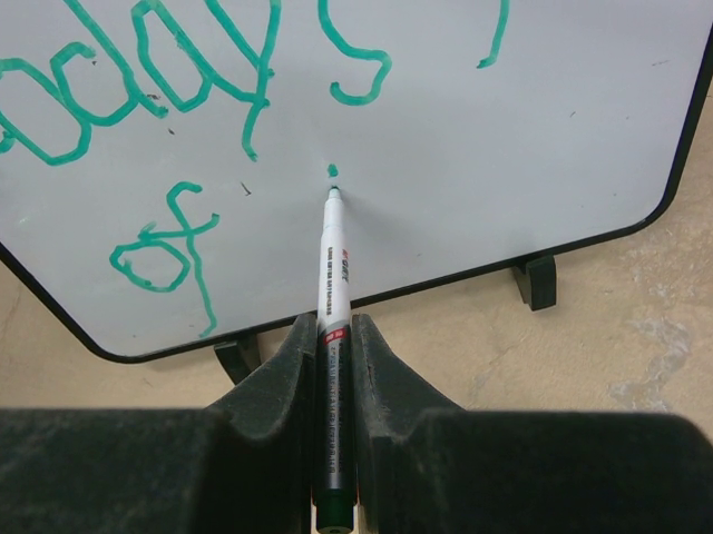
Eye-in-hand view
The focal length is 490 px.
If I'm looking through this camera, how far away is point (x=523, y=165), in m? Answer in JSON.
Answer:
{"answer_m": 0.209}
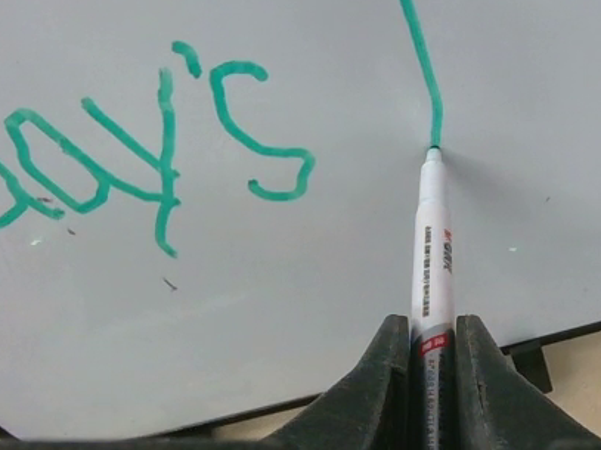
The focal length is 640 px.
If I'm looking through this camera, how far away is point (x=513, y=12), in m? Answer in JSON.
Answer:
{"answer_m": 0.164}
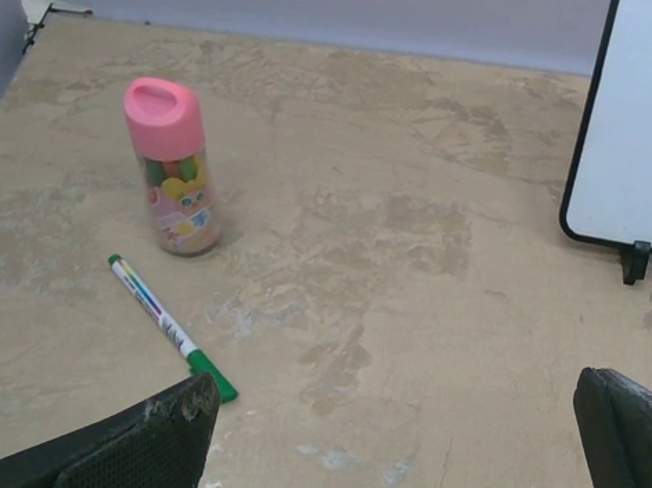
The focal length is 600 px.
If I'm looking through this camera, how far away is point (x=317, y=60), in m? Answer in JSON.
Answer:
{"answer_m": 0.629}
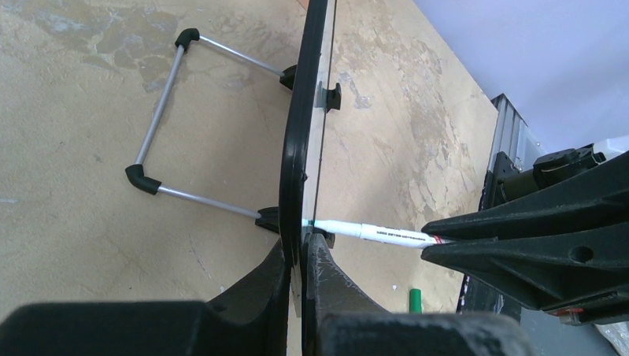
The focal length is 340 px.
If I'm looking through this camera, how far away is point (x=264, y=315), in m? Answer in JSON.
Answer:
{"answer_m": 0.069}
